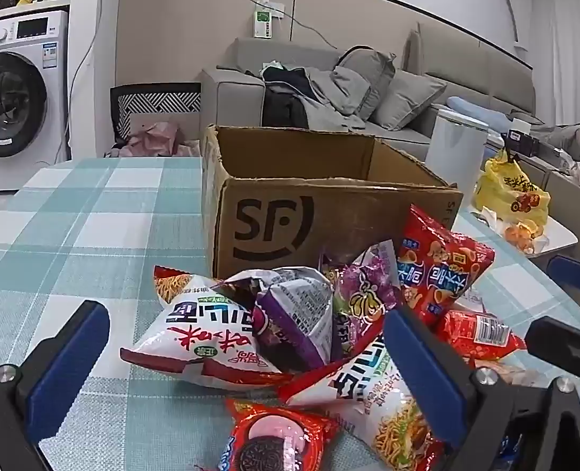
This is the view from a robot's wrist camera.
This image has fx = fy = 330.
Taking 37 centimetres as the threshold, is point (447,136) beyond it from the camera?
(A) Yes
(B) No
A
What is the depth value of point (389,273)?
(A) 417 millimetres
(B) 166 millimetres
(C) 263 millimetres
C
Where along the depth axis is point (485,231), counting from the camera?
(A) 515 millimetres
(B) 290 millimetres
A
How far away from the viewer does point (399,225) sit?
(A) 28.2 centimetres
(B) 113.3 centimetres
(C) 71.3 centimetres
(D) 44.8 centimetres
A
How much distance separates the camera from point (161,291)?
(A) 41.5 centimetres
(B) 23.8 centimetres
B
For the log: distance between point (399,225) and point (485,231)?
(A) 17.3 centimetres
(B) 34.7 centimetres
B
